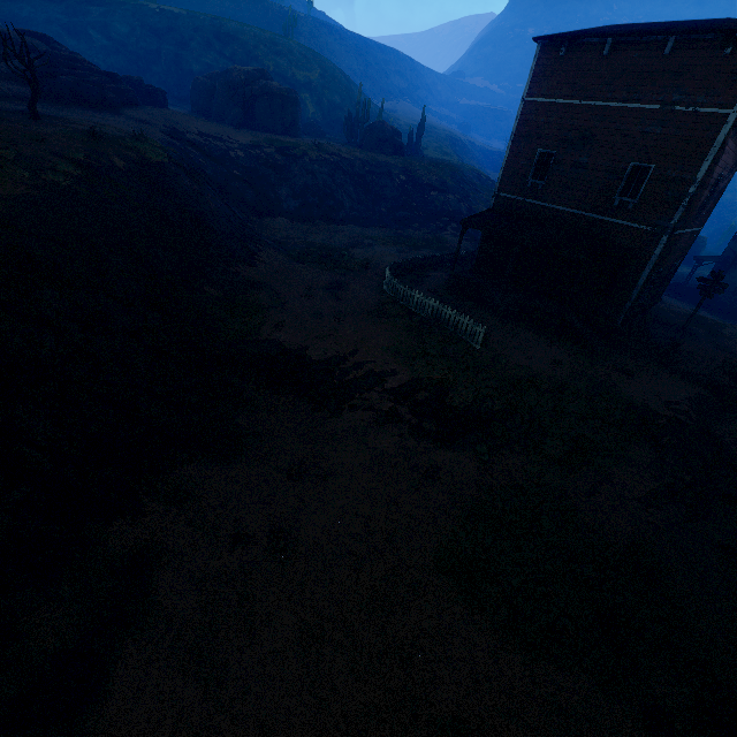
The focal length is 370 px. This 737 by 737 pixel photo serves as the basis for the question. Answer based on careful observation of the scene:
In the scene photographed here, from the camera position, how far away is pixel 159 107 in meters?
32.8

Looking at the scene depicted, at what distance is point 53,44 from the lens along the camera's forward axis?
1085 inches

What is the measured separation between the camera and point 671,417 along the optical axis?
13578 mm

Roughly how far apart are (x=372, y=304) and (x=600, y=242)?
10.3m

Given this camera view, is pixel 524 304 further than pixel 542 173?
No

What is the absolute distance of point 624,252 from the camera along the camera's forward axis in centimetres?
1582

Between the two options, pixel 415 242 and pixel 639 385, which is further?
pixel 415 242

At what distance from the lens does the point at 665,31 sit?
13070 millimetres

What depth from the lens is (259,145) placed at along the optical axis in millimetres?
31281

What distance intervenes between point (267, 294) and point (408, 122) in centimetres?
6894

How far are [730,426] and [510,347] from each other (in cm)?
844

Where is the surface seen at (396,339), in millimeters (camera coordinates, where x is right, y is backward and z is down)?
(1109, -14484, -1154)

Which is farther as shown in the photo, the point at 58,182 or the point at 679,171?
the point at 679,171

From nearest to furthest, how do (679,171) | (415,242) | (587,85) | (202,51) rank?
1. (679,171)
2. (587,85)
3. (415,242)
4. (202,51)

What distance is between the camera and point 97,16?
4891cm

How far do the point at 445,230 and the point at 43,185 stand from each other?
1122 inches

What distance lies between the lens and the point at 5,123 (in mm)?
14453

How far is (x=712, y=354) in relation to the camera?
616 inches

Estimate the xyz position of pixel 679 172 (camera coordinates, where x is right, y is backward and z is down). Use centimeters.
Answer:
(1177, -1393, -742)

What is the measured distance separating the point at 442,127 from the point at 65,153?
260 feet

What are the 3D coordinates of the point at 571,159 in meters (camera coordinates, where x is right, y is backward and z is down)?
(9.01, -16.33, -9.26)

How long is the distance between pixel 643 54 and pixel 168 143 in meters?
26.3

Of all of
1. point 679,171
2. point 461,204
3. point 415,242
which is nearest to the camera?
point 679,171
